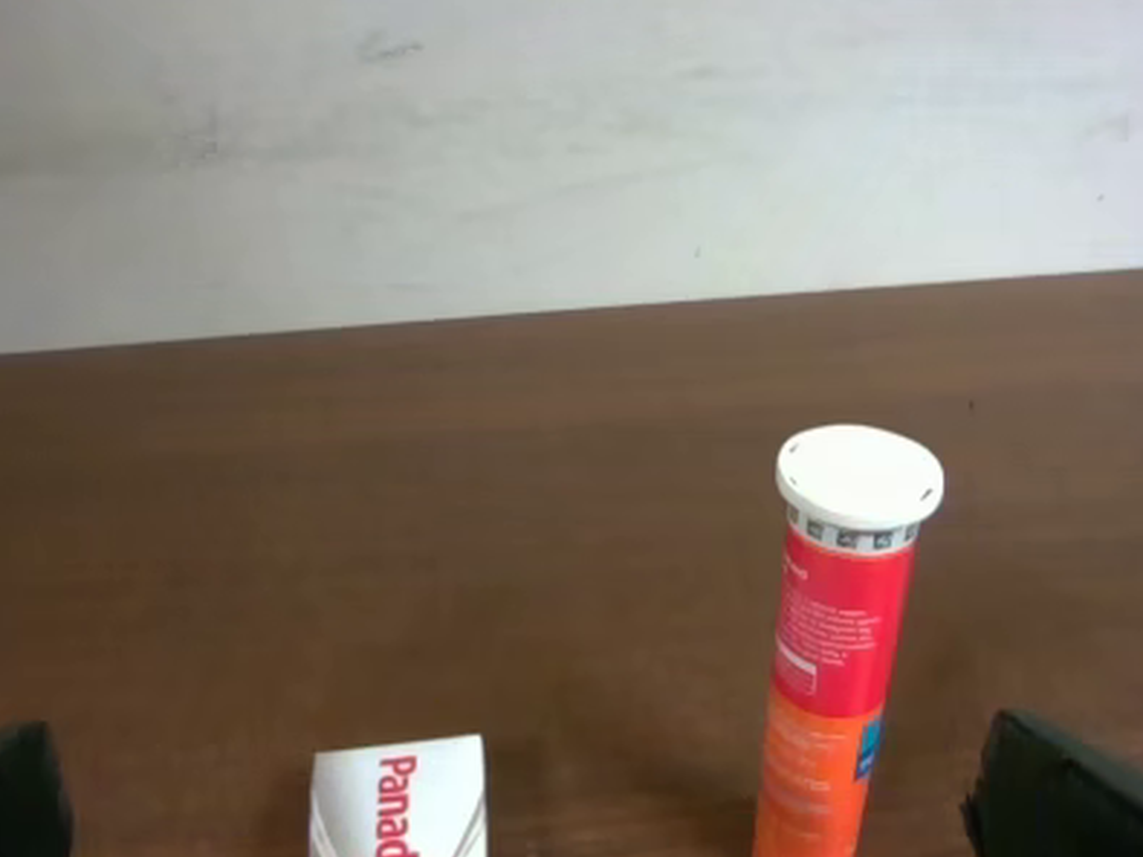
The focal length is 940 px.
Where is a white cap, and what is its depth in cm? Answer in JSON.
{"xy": [857, 476], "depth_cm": 20.0}
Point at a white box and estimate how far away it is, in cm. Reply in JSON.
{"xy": [394, 794], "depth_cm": 26.2}
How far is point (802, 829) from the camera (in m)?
0.245
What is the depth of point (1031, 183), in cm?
60.4
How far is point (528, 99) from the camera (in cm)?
56.1
